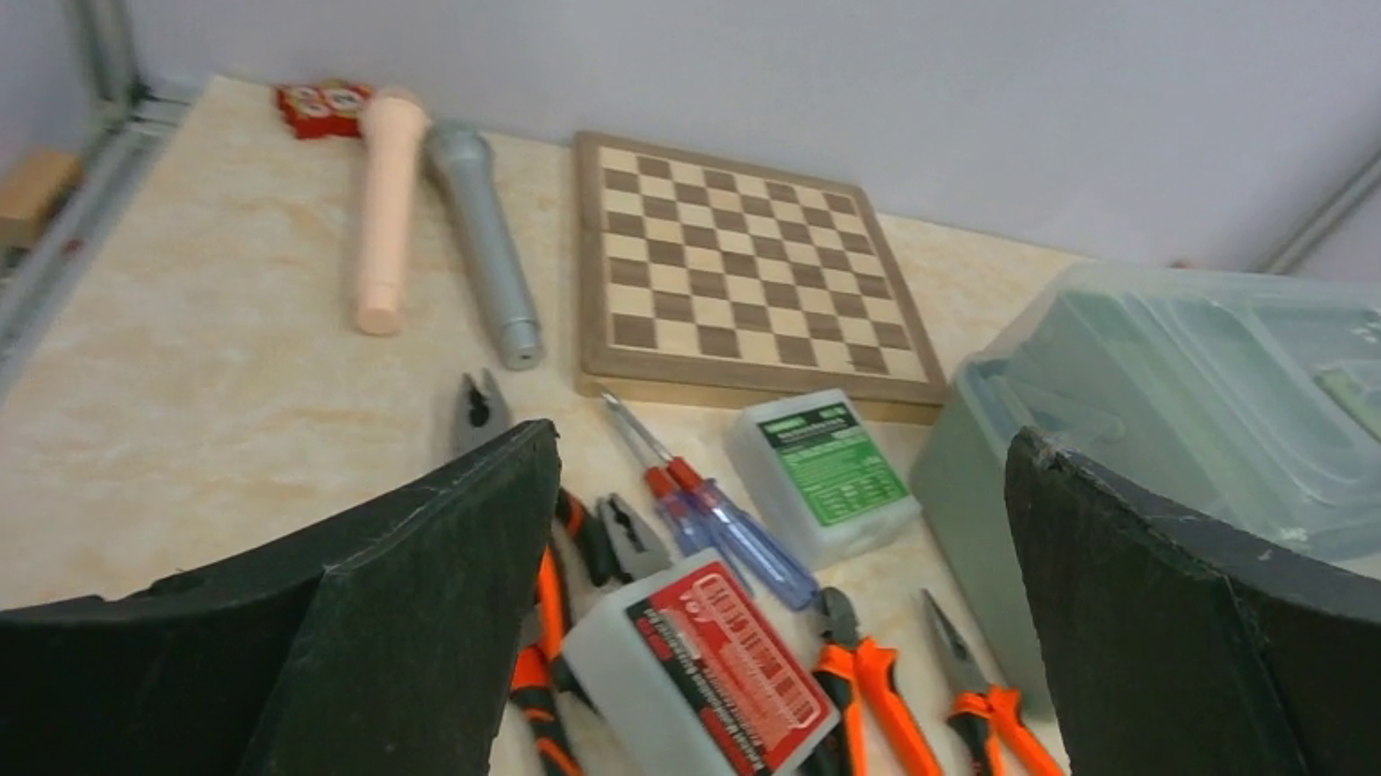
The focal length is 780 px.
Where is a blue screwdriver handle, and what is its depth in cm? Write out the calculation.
Position in the image: (758, 550)
Edges: (694, 485), (812, 603)
Apparent size = sqrt((812 - 694)^2 + (603 - 485)^2) = 167 px
Real size: about 9.9 cm
Distance from the camera = focal length * real size / apparent size = 780 * 9.9 / 167 = 46.2 cm
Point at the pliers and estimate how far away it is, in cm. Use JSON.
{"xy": [853, 669], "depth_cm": 42.7}
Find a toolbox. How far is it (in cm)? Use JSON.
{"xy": [1297, 403], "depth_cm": 41.4}
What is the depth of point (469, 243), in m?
0.545
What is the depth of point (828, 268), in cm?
67.1
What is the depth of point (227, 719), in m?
0.061
